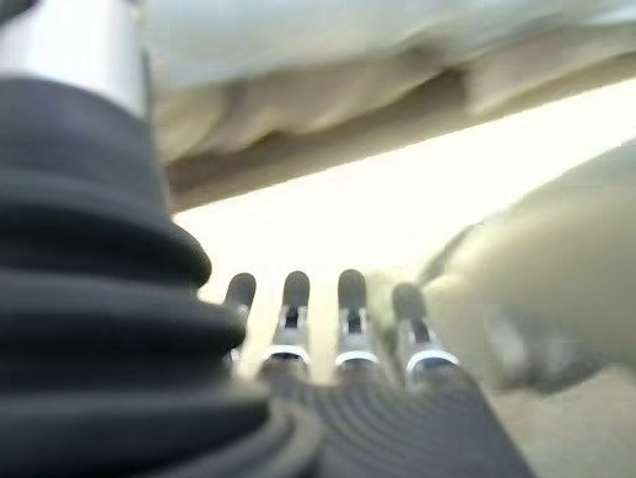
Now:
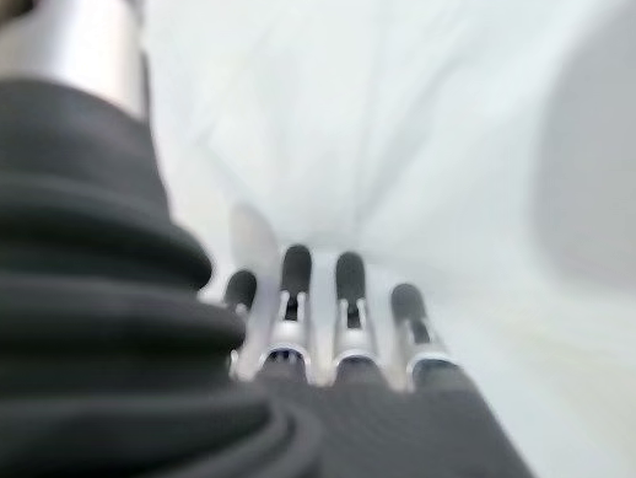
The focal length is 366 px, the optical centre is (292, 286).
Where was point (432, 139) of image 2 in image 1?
out of view
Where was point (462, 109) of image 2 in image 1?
out of view
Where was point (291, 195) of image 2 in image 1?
out of view
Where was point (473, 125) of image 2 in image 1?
out of view
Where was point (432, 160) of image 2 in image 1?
out of view
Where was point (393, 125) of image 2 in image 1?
out of view
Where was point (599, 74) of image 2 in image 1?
out of view
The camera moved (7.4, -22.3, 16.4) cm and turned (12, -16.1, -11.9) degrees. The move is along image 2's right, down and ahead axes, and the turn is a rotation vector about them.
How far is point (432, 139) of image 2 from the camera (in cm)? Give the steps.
Same point in image 1: out of view, so can't triangulate
Estimated depth ~ 12.5 cm
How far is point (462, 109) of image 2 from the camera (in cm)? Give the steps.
Same point in image 1: out of view, so can't triangulate
Estimated depth ~ 12.2 cm
